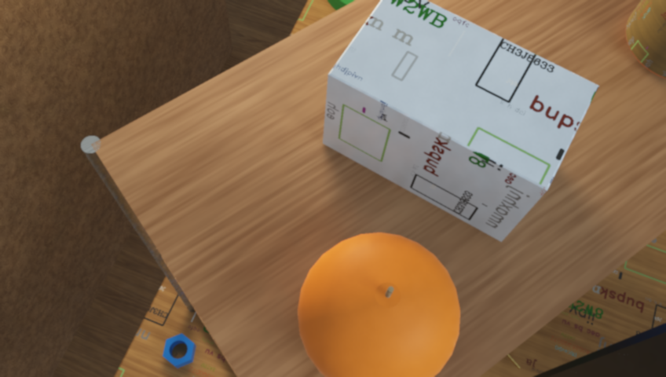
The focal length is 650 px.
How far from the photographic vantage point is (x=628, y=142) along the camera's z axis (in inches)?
16.15

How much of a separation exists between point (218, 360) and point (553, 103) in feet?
1.790

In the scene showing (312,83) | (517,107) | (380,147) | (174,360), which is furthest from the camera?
(174,360)

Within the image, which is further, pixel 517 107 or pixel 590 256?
pixel 590 256

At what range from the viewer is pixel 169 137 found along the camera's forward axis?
39.5 cm

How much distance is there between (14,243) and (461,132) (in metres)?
0.899

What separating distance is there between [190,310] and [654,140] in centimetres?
54.1

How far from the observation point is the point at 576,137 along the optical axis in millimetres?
410

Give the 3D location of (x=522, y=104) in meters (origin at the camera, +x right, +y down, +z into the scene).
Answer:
(0.095, -0.042, 0.327)

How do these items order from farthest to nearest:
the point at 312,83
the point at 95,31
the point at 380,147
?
the point at 95,31 > the point at 312,83 > the point at 380,147

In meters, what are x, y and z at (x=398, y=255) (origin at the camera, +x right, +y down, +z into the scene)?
(0.030, 0.031, 0.300)

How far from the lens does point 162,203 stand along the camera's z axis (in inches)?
14.88

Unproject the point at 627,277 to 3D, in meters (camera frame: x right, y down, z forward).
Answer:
(0.370, 0.112, 0.819)

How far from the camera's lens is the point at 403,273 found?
0.965 ft

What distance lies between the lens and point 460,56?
336 millimetres

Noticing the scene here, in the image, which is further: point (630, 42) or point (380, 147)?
point (630, 42)

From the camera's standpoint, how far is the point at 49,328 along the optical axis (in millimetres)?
1243

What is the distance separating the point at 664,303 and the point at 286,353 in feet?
2.087

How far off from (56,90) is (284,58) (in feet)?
2.208

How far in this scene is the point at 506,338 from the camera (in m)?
0.357

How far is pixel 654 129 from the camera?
41.5 cm

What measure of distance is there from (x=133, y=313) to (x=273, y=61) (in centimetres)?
110.1
